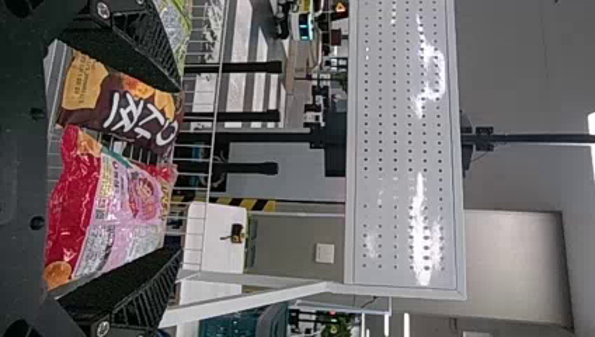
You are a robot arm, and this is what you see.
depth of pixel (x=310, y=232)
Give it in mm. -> 2123 mm
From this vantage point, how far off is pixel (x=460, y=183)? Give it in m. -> 0.497 m
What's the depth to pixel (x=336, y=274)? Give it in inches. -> 80.5 in
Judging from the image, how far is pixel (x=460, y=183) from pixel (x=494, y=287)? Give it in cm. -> 186.2 cm
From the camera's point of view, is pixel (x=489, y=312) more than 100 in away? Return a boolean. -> false
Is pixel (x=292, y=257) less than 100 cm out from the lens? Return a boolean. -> false
